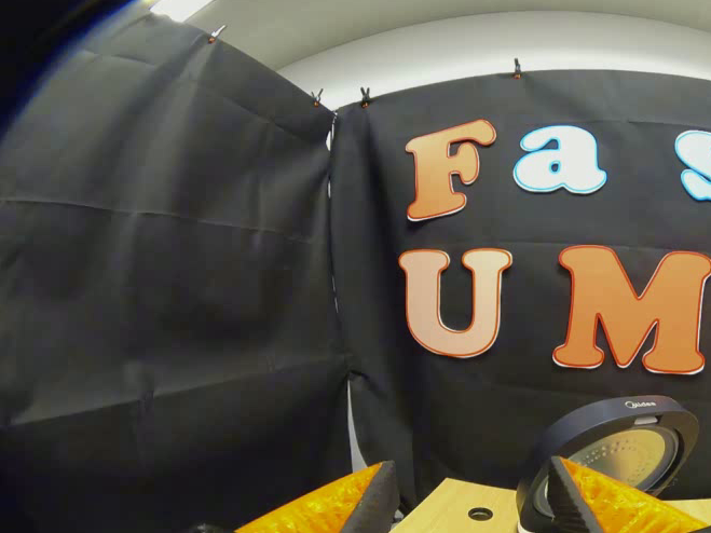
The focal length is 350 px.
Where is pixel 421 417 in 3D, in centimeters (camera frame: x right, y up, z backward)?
(18.6, -53.5, -97.4)

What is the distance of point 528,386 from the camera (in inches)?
28.24

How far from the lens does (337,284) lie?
1.179m

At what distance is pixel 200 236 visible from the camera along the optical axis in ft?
2.563

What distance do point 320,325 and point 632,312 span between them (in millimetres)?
900

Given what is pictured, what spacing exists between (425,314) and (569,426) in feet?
2.312

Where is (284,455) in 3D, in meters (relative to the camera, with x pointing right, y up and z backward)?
(-0.244, -0.579, -0.834)

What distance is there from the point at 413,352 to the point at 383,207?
0.536m

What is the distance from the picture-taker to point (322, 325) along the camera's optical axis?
110.8 cm

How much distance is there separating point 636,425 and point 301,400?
2.908 feet

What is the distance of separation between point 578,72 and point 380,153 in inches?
28.13

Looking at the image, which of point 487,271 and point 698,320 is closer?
point 698,320

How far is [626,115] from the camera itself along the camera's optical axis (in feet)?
2.078

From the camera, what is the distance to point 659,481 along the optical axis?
226mm

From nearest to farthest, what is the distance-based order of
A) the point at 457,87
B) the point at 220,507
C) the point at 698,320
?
the point at 698,320 < the point at 220,507 < the point at 457,87

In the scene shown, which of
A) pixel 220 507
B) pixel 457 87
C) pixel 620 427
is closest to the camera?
pixel 620 427

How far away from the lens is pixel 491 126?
0.885 m

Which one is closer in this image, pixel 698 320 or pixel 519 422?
pixel 698 320

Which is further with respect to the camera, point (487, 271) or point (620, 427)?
point (487, 271)

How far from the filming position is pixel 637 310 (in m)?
0.562

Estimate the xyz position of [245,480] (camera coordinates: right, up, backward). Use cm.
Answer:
(-34.0, -58.6, -70.6)

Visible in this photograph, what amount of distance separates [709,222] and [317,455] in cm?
133.6

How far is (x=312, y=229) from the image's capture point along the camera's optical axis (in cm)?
114.9
